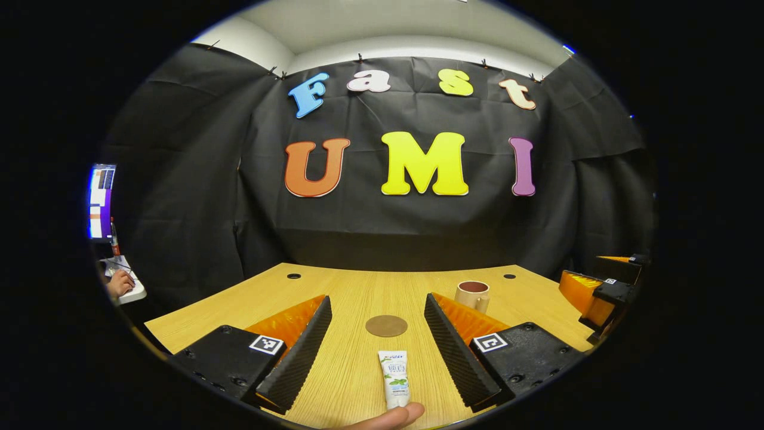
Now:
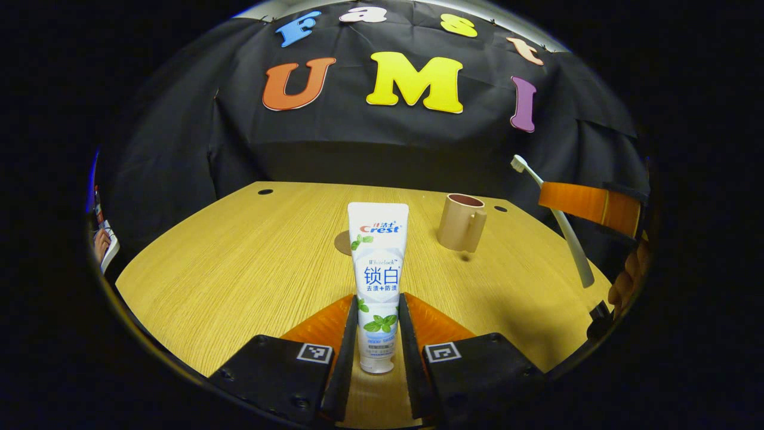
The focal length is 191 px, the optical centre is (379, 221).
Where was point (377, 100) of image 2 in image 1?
[391, 190]
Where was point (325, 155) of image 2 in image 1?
[347, 243]
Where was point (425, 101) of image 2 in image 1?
[434, 187]
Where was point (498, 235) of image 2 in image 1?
[508, 306]
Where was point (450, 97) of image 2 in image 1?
[456, 178]
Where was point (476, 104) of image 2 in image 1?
[479, 181]
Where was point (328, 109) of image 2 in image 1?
[348, 199]
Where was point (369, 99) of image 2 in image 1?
[384, 189]
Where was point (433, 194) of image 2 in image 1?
[447, 276]
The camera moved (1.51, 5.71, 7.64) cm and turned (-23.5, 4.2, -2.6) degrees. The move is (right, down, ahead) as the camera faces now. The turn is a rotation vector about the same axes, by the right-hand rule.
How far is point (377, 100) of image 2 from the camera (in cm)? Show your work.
In image 1: (391, 190)
Lens distortion: too large to triangulate
Estimated depth ≈ 52.0 cm
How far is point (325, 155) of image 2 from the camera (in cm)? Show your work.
In image 1: (347, 243)
Lens distortion: too large to triangulate
Estimated depth ≈ 59.6 cm
